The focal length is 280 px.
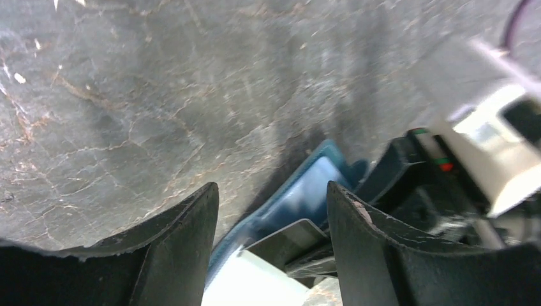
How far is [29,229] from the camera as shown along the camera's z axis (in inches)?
5.10

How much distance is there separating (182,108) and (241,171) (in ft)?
0.18

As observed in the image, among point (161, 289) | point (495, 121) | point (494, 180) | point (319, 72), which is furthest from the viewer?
point (319, 72)

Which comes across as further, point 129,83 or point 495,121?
point 129,83

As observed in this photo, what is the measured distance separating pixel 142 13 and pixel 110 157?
7.3 cm

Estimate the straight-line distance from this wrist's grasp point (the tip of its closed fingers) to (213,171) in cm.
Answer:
4.3

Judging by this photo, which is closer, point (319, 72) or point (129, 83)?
point (129, 83)

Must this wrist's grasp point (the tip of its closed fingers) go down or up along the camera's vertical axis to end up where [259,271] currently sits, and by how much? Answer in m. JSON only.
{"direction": "down", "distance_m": 0.065}

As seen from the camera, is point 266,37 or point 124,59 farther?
point 266,37

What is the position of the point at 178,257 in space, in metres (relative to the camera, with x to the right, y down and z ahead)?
(-0.030, 0.033, 0.087)

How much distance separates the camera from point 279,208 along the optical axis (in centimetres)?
19.0

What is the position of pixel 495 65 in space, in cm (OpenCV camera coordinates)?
(7.7, -3.1, 9.5)

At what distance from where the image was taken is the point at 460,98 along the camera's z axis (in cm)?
10.2

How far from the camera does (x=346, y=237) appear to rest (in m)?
0.11

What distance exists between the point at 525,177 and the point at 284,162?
12.9 centimetres

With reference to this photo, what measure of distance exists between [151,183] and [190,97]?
2.07 inches

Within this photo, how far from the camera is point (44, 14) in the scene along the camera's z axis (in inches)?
4.44

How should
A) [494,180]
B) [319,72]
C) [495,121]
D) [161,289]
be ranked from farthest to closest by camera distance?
[319,72]
[494,180]
[495,121]
[161,289]

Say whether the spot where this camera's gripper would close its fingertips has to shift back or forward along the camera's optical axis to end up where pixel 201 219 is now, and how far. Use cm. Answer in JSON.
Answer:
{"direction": "back", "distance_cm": 3.6}

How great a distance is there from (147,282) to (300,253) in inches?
5.61

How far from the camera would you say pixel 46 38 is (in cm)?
11.5

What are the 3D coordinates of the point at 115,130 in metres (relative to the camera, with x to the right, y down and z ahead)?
(-0.080, -0.012, 0.138)

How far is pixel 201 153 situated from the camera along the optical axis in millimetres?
164

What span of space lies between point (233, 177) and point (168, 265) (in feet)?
0.34

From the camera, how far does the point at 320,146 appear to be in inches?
7.82

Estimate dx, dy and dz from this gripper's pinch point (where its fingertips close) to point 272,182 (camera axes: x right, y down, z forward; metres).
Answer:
(0.000, 0.002, 0.049)

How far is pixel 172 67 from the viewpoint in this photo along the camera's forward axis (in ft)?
0.47
